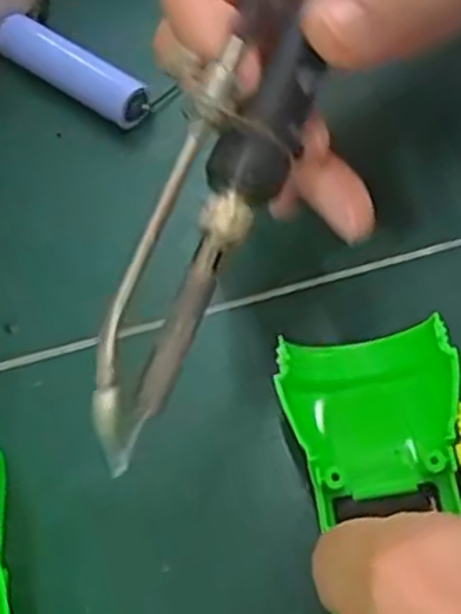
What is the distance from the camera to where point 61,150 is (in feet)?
1.01

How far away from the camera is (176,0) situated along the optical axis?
7.58 inches

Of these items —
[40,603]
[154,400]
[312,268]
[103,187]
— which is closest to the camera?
[154,400]

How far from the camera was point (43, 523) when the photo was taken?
256 millimetres

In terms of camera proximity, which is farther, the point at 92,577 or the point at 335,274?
the point at 335,274

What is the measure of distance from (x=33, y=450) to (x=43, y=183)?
0.10 meters

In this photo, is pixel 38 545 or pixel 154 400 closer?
pixel 154 400

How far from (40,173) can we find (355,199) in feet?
0.46

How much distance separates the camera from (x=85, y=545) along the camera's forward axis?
0.832 ft

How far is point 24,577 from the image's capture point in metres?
0.25

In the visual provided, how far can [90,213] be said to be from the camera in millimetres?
302

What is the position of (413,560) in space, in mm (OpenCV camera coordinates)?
(34, 47, 158)

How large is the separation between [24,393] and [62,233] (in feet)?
0.20

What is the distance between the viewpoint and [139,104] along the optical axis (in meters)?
0.30

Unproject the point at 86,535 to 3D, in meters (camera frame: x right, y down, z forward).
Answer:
(-0.042, 0.066, 0.254)

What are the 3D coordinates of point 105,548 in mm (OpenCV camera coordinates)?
(-36, 70, 253)

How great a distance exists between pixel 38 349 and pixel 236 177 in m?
0.12

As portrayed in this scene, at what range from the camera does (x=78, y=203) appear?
304mm

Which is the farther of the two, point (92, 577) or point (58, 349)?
point (58, 349)

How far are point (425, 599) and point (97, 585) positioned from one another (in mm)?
124

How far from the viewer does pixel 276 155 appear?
0.19 m

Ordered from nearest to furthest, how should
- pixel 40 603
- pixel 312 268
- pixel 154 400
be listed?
pixel 154 400, pixel 40 603, pixel 312 268
